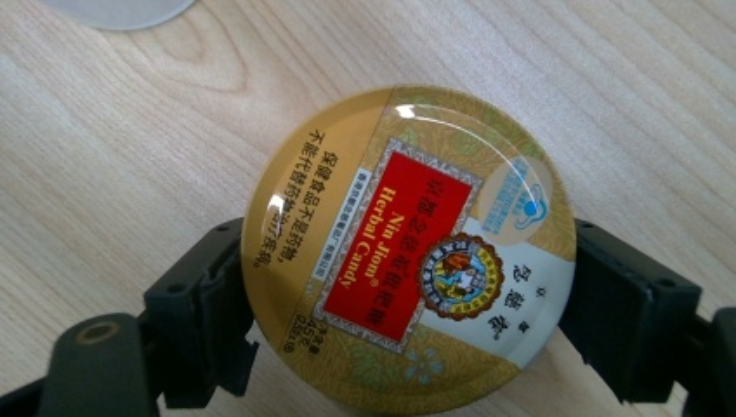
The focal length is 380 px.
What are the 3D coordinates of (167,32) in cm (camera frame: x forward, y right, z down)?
(9.6, -5.1, -4.5)

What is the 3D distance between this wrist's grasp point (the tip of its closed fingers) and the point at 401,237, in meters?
0.04

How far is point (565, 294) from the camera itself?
0.07 meters

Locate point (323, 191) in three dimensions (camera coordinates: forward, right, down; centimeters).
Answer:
(6.7, -0.8, -0.3)

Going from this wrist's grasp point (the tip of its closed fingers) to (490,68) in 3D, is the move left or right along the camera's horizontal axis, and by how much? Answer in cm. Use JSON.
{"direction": "right", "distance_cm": 2.3}

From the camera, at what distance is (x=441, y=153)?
6.7 centimetres

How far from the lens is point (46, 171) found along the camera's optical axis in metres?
0.10

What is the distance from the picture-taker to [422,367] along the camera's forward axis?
0.08 metres

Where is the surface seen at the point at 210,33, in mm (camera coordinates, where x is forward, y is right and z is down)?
(96, -40, -44)

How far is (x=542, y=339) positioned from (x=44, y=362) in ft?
0.42

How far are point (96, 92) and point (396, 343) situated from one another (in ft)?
0.32

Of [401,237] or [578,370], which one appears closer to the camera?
[401,237]

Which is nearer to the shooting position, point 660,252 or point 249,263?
point 249,263

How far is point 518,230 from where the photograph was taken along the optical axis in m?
0.07

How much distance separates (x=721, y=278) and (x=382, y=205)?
0.10 m

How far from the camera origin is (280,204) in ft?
0.22

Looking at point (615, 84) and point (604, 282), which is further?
point (615, 84)

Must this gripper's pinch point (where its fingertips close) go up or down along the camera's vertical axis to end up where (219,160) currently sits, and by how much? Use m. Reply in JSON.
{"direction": "up", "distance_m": 0.019}

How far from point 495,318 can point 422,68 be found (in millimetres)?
63

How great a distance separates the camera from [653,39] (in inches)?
3.83

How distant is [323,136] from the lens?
6.6cm

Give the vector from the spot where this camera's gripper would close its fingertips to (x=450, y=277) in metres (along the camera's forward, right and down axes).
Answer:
(-0.041, 0.007, 0.007)

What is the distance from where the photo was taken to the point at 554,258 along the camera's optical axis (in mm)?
69

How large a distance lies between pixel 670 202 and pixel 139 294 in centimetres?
14.6

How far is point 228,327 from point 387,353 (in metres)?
0.03
